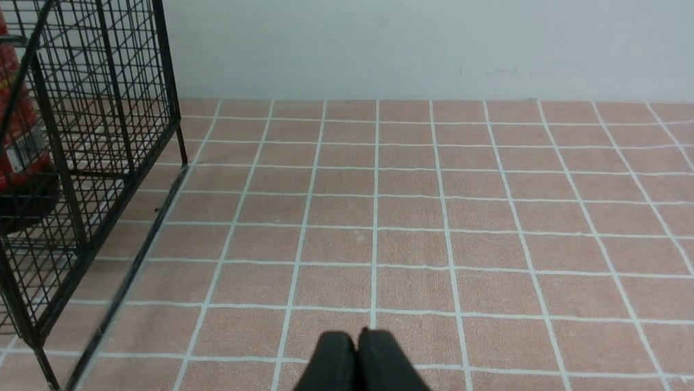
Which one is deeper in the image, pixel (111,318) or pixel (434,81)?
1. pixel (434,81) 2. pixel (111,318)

1

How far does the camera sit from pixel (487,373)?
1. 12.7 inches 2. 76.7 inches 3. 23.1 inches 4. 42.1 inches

1

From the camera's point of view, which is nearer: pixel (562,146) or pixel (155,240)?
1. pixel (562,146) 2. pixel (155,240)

2

